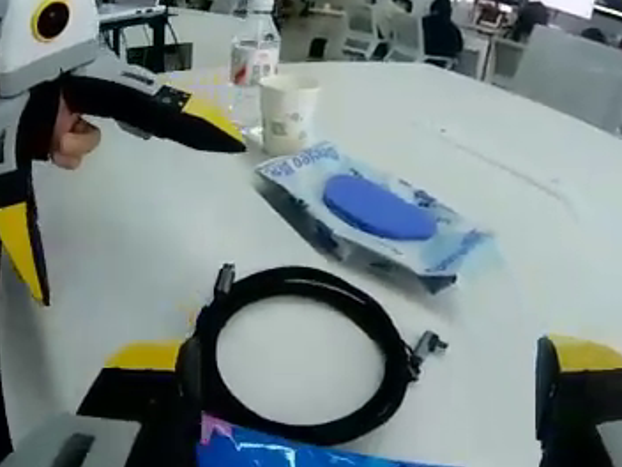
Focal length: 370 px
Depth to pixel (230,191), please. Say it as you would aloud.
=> Three hundred fifty-one millimetres
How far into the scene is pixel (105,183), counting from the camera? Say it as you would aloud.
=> Three hundred forty-two millimetres
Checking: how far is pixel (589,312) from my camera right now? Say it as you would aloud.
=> Two hundred thirty-seven millimetres
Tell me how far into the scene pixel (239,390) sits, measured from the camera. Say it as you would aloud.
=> One hundred eighty-eight millimetres
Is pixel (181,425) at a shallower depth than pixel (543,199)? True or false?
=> True
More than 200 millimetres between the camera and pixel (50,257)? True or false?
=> True
